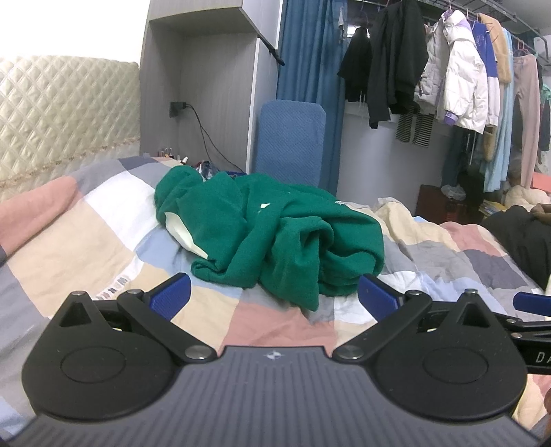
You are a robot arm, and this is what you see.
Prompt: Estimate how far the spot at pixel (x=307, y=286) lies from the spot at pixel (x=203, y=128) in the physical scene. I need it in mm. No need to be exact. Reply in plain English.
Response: The spot at pixel (x=203, y=128) and the spot at pixel (x=307, y=286) are 1233 millimeters apart.

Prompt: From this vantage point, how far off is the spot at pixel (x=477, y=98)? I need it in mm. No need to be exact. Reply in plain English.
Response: The distance between the camera and the spot at pixel (x=477, y=98) comes out to 929 millimeters.

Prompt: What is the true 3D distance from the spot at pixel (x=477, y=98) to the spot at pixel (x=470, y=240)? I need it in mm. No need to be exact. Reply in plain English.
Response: Going straight from the spot at pixel (x=477, y=98) to the spot at pixel (x=470, y=240) covers 897 millimeters.

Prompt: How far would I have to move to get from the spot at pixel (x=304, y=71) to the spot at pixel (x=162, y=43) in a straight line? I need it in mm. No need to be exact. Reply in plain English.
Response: The distance separating the spot at pixel (x=304, y=71) and the spot at pixel (x=162, y=43) is roughly 1208 millimeters.

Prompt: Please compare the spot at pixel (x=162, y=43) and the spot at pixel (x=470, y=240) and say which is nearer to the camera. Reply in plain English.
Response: In this photo, of the spot at pixel (x=162, y=43) and the spot at pixel (x=470, y=240), the one closer to the camera is the spot at pixel (x=470, y=240).

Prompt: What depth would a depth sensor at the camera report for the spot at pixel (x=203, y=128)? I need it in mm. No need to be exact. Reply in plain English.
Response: The camera sees the spot at pixel (x=203, y=128) at a depth of 1362 millimeters.

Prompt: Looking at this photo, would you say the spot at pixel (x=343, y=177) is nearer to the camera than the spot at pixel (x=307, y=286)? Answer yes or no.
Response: No.

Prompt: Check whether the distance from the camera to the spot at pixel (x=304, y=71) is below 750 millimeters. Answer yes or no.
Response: No.

